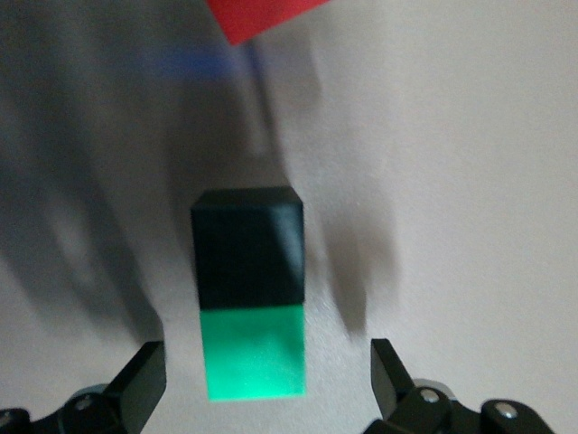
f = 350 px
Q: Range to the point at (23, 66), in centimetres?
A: approx. 12.6 centimetres
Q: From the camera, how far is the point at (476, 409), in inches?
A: approx. 7.1 inches
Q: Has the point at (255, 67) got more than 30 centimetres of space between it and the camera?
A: nope
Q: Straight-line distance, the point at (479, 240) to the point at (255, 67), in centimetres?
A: approx. 12.3 centimetres
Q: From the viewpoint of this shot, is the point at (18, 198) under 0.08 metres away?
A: nope
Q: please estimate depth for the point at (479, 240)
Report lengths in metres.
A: approx. 0.159 metres
